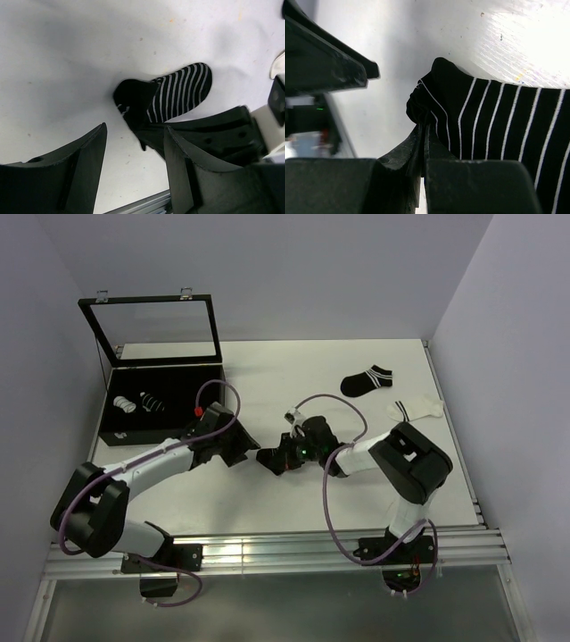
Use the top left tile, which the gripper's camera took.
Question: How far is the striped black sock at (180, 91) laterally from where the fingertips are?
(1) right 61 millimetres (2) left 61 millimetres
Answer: (1)

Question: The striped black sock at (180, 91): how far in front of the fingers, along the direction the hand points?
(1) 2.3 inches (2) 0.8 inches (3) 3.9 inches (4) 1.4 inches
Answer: (3)

